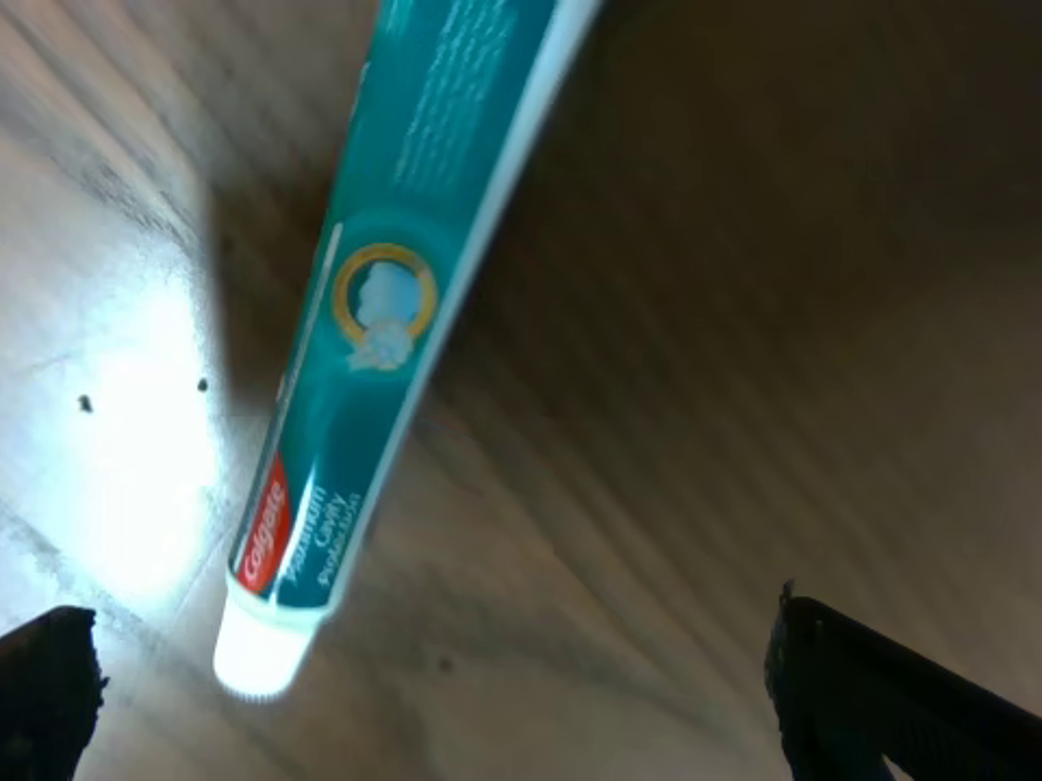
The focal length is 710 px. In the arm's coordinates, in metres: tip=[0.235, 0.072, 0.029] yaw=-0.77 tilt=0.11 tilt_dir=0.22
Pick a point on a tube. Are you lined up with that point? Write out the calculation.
Tube: at (469, 57)
Going straight down, the gripper lands at: (401, 488)
Gap right in the image ≈ 0.009 m
Gap up in the image ≈ 0.074 m
Image right, in the arm's axes = (cos(yaw), sin(yaw)) = (cos(-0.77), sin(-0.77)) = (0.718, -0.696)
Image up, in the arm's axes = (-sin(yaw), cos(yaw)) = (0.696, 0.718)
Move = gap right * image right + gap up * image up = 0.009 * (0.718, -0.696) + 0.074 * (0.696, 0.718) = (0.058, 0.047) m
New position = tip + move = (0.235, 0.072) + (0.058, 0.047) = (0.293, 0.119) m
Length of the move = sqrt(0.058^2 + 0.047^2) = 0.075 m
Lined up (within 0.02 m)? 0.075 >= 0.02, so no
